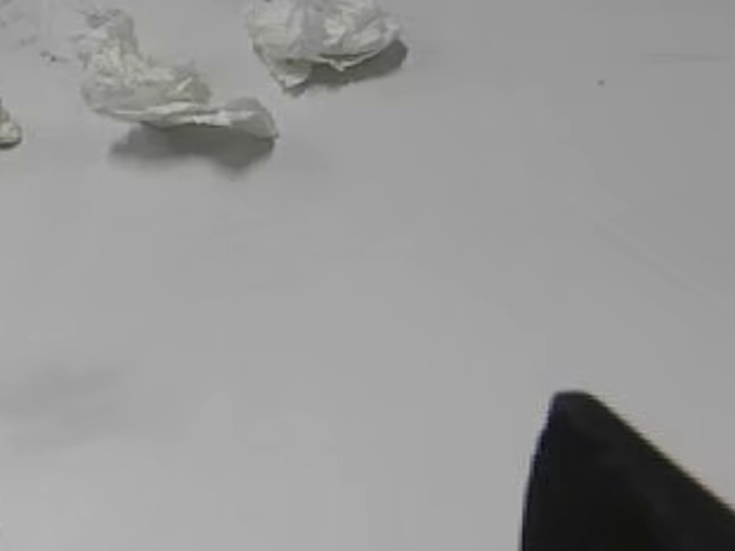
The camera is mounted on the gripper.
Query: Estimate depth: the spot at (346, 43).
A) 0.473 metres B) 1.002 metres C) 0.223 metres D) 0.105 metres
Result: A)
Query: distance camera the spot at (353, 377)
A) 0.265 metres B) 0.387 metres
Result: B)
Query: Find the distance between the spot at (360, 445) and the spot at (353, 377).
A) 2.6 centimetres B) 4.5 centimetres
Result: A)
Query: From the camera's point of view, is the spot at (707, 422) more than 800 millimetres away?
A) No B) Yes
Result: A)
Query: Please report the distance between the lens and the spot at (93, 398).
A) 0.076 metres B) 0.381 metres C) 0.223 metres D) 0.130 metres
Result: B)
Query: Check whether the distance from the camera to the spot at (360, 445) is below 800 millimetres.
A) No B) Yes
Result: B)
